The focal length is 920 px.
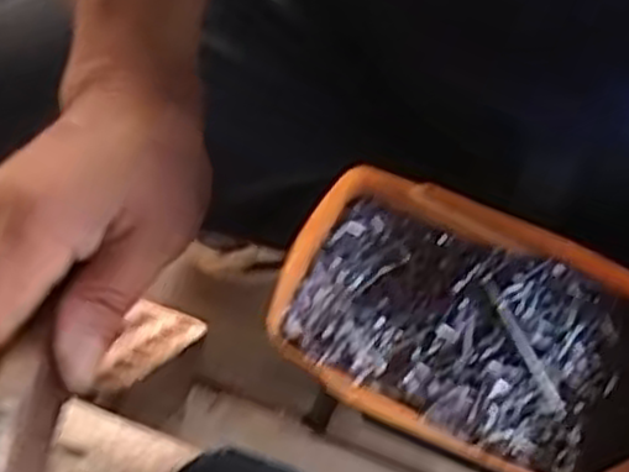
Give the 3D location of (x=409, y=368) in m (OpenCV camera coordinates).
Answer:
(0.052, 0.073, 0.505)

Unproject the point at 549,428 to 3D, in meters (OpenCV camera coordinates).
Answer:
(0.127, 0.104, 0.492)

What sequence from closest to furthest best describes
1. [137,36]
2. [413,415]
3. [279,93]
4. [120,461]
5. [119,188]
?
1. [119,188]
2. [137,36]
3. [120,461]
4. [413,415]
5. [279,93]

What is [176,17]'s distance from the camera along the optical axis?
1.281ft

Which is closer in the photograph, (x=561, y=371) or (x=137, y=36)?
(x=137, y=36)

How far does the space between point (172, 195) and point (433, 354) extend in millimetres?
213

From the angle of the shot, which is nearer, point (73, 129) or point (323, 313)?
point (73, 129)

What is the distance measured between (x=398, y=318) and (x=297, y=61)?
17.7 centimetres

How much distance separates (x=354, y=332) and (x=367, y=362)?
0.018 meters

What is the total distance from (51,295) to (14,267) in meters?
0.018

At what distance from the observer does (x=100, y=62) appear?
37.4 cm

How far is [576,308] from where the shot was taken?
501mm

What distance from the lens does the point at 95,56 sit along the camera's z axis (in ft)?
1.237

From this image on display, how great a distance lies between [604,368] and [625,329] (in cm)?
2.5

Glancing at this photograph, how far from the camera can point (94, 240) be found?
0.334 m

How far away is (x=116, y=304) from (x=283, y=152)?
0.269 metres

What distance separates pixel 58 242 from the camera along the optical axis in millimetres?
326

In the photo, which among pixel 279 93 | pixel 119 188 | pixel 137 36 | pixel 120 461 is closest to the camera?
pixel 119 188

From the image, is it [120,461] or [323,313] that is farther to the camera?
[323,313]

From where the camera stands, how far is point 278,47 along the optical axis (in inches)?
22.94

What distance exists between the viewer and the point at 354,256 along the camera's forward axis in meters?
0.537

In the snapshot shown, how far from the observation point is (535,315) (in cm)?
50.2

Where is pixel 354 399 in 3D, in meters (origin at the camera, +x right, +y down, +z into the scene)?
(0.022, 0.089, 0.502)
